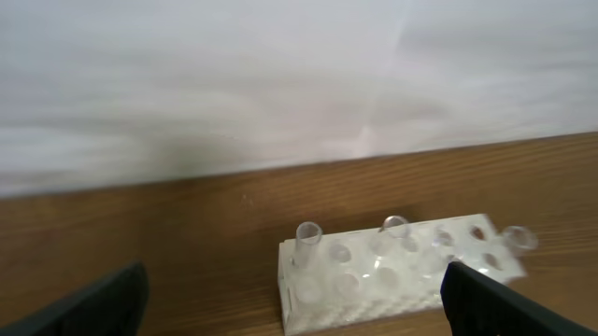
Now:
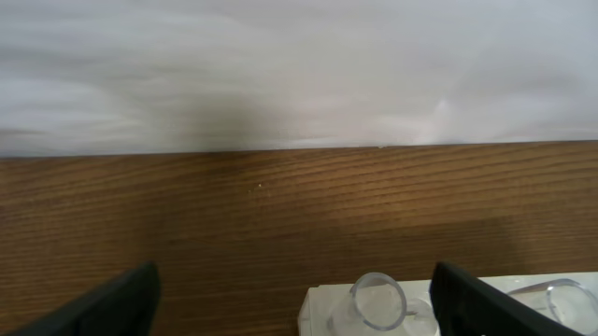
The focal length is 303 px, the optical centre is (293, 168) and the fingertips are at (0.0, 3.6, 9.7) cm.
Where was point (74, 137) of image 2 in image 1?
[103, 173]
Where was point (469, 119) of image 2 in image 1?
[385, 137]
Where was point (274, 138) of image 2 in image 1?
[251, 162]
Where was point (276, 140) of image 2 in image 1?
[252, 163]
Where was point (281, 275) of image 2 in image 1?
[265, 255]
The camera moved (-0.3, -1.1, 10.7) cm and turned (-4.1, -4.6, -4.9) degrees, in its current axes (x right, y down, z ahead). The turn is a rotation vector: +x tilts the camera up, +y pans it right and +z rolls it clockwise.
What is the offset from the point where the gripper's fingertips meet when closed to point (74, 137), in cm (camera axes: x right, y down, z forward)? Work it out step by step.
Same point in image 1: (103, 173)
Lens distortion: small
Corrected for the turn = (103, 173) rotated by (4.1, 4.6, 4.9) degrees = (136, 137)
Parallax in x = 136 − 74 = 62 px
Pixels from centre = 136 − 293 = -157 px
Depth = (focal length × move right − pixels from centre × move ahead) / parallax = (303 × (-0.3) − (-157) × 10.7) / 62 = (-90.9 − (-1679.9)) / 62 = 1589 / 62 = 25.6 cm
Right of the camera ≈ -18.8 cm
Down from the camera ≈ -2.7 cm
Offset = (right, down, depth) − fingertips = (-18.8, -2.7, 25.6) − (0.0, 3.6, 9.7) = (-18.8, -6.3, 15.9) cm
Would closing now pinch that exact spot? no
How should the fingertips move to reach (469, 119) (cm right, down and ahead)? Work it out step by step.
Same point in image 1: (385, 137)
Lens distortion: small
Corrected for the turn = (385, 137) rotated by (4.1, 4.6, 4.9) degrees = (417, 123)
Parallax in x = 417 − 469 = -52 px
Pixels from centre = 417 − 293 = 124 px
Depth = (focal length × move right − pixels from centre × move ahead) / parallax = (303 × (-0.3) − 124 × 10.7) / (-52) = (-90.9 − 1326.8) / (-52) = -1417.7 / (-52) = 27.3 cm
Right of the camera = (x − centre x) × depth / focal length = (469 − 293) × 27.3 / 303 = 15.9 cm
Down from the camera = (y − centre y) × depth / focal length = (119 − 168) × 27.3 / 303 = -4.4 cm
Offset = (right, down, depth) − fingertips = (15.9, -4.4, 27.3) − (0.0, 3.6, 9.7) = (15.9, -8.0, 17.6) cm
Would closing now pinch that exact spot? no
